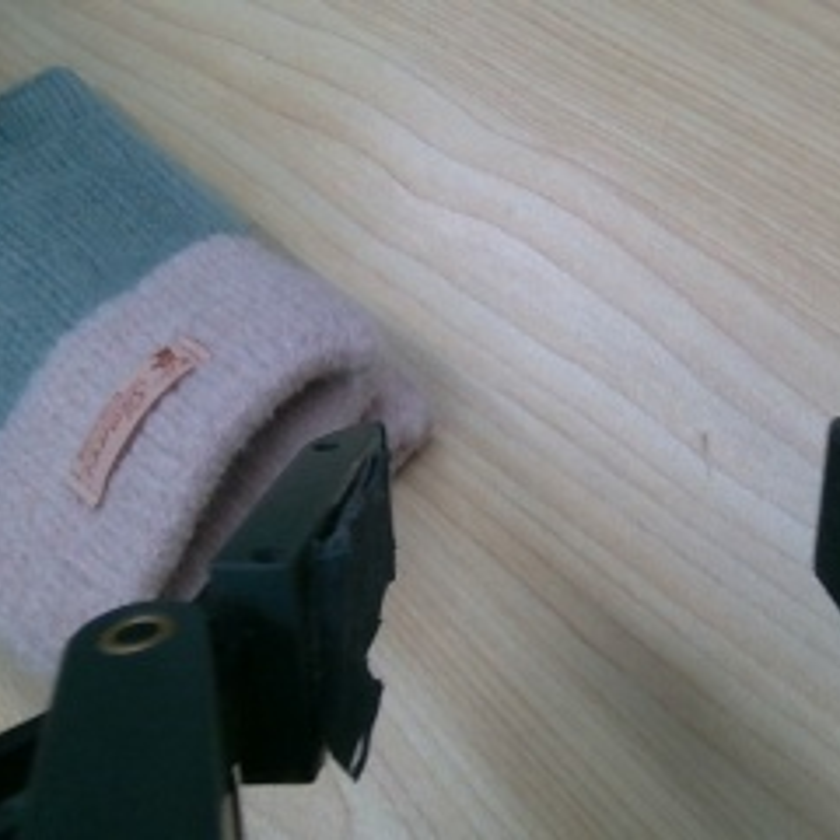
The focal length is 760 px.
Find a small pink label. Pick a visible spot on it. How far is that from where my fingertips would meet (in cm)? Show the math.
Where the fingertips would meet: pixel (600, 478), depth: about 11.2 cm
Small pink label: pixel (173, 358), depth: about 13.3 cm
Forward = object depth - fingertip depth = 13.3 - 11.2 = 2.1 cm
Right of the fingertips: about -7.3 cm
Down from the fingertips: about -1.9 cm
Straight-line distance = sqrt(forward^2 + right^2 + down^2) = sqrt(2.1^2 + (-7.3)^2 + (-1.9)^2) = 7.8 cm
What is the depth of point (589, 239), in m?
0.184
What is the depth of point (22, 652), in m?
0.133
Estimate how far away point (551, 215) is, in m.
0.187
